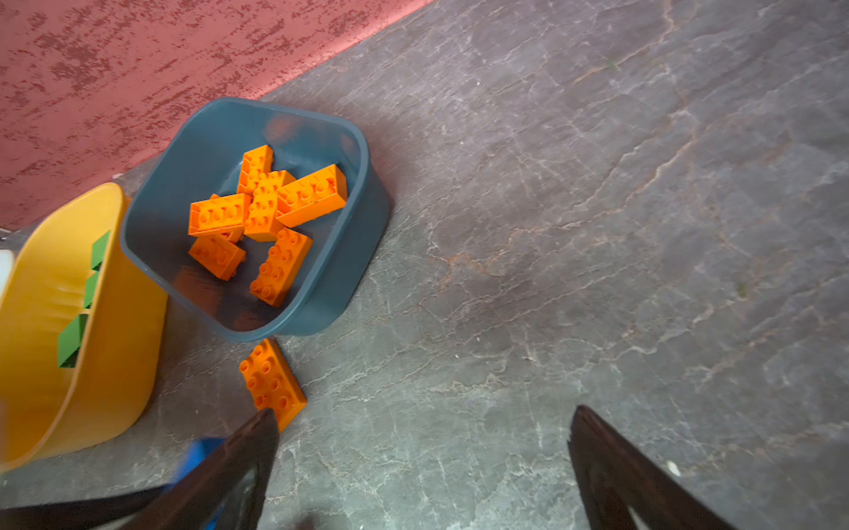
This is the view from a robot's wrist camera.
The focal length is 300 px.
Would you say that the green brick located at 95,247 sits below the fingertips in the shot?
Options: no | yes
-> no
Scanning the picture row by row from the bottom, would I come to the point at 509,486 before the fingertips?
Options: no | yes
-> yes
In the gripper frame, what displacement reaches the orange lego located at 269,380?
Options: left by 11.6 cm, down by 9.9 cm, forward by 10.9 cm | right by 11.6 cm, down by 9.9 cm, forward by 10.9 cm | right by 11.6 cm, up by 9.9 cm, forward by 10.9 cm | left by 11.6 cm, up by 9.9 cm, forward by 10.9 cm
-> left by 11.6 cm, down by 9.9 cm, forward by 10.9 cm
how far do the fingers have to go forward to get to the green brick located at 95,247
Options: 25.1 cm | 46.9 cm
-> 25.1 cm
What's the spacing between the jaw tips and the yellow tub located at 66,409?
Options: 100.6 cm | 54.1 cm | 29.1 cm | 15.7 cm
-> 29.1 cm
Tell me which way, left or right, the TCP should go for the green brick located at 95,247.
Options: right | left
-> left
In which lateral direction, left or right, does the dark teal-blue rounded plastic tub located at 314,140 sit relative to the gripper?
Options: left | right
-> left
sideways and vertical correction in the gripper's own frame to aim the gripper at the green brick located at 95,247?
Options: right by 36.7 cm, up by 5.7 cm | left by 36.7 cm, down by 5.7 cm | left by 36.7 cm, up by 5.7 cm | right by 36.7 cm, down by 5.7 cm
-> left by 36.7 cm, down by 5.7 cm
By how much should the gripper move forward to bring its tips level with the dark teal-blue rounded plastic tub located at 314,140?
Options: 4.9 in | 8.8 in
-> 8.8 in
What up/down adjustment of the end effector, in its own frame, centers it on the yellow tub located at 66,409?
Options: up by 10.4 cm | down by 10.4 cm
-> down by 10.4 cm
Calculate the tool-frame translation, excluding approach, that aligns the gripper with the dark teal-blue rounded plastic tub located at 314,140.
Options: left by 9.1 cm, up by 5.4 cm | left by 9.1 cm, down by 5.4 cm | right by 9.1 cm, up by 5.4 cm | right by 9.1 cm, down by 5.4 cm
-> left by 9.1 cm, up by 5.4 cm
